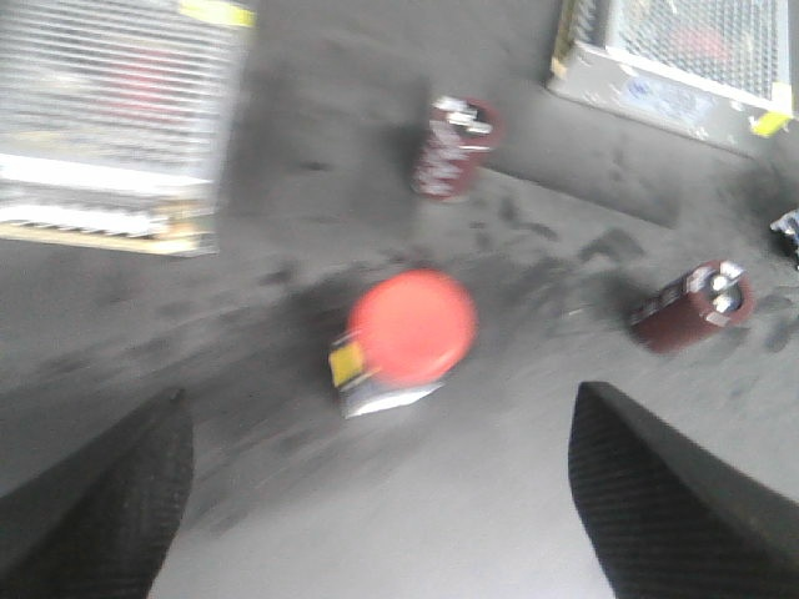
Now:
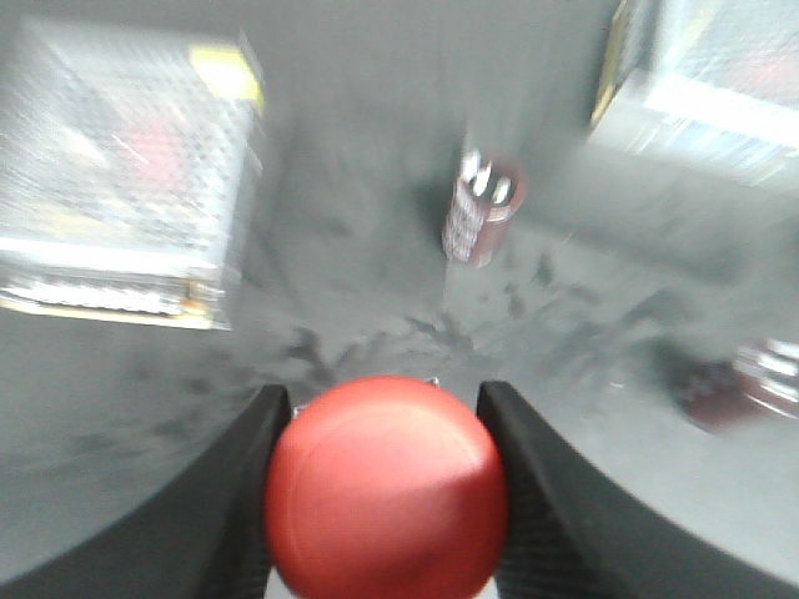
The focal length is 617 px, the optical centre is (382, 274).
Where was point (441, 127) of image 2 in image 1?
[410, 75]
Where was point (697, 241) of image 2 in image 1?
[643, 188]
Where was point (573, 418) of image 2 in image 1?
[537, 341]
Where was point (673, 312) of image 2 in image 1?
[623, 249]
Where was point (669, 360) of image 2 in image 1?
[621, 290]
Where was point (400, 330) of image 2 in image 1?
[375, 260]
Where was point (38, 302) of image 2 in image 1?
[6, 224]
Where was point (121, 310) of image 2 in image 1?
[95, 234]
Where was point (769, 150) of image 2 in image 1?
[707, 105]
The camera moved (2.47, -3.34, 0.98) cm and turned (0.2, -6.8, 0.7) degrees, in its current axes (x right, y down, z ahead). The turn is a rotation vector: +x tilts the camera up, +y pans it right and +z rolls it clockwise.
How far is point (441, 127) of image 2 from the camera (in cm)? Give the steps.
Same point in image 1: (410, 75)
Lens distortion: small
Corrected for the turn = (410, 75) rotated by (-0.2, 6.8, -0.7) degrees = (482, 74)
Disparity in y = 74 - 127 = -53 px
Pixels from centre = 74 - 274 = -200 px
Depth = (focal length * move down - pixels from centre * move ahead) / disparity = (617 * (-3.34) - (-200) * 0.98) / (-53) = (-2060.78 - (-196)) / (-53) = -1864.78 / (-53) = 35.2 cm
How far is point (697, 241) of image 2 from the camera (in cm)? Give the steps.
Same point in image 1: (643, 188)
Lens distortion: small
Corrected for the turn = (643, 188) rotated by (-0.2, 6.8, -0.7) degrees = (733, 181)
Disparity in y = 181 - 241 = -60 px
Pixels from centre = 181 - 274 = -93 px
Depth = (focal length * move down - pixels from centre * move ahead) / disparity = (617 * (-3.34) - (-93) * 0.98) / (-60) = (-2060.78 - (-91.14)) / (-60) = -1969.64 / (-60) = 32.8 cm
